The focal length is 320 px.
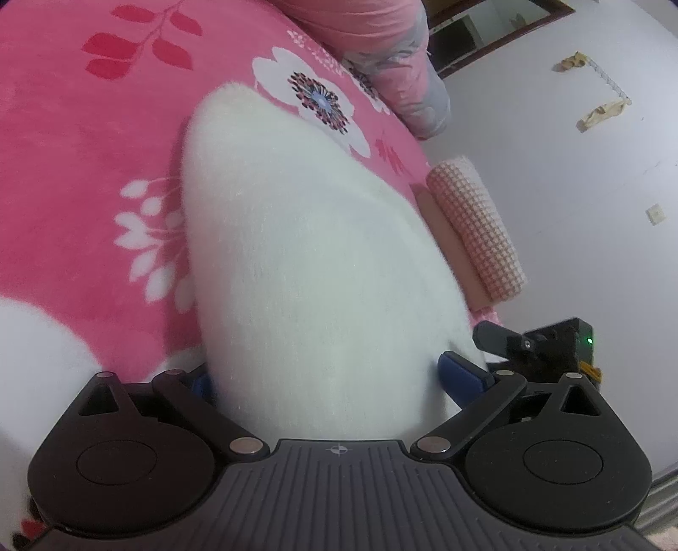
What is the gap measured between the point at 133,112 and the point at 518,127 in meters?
1.784

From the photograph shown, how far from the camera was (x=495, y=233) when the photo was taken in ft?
1.600

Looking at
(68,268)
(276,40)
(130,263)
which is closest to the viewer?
(68,268)

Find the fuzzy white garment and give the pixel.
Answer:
(314, 271)

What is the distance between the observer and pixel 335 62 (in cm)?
58.5

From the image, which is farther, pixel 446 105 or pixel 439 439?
pixel 446 105

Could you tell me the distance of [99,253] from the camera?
104 millimetres

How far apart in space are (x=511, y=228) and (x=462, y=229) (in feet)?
3.441

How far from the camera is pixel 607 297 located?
1.021 meters

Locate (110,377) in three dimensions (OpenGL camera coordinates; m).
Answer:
(-0.075, -0.032, -0.080)

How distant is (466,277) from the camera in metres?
0.520

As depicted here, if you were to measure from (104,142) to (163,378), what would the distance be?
0.426 ft

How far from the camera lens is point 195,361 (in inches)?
4.78

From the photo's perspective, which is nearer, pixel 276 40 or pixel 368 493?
pixel 368 493

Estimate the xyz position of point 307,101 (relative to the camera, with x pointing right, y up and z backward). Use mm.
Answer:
(-41, 228, -365)

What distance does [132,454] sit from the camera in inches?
1.93

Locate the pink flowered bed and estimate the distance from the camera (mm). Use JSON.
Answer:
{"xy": [84, 178], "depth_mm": 107}

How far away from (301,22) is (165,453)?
0.713m

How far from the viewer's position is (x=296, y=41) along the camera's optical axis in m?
0.444
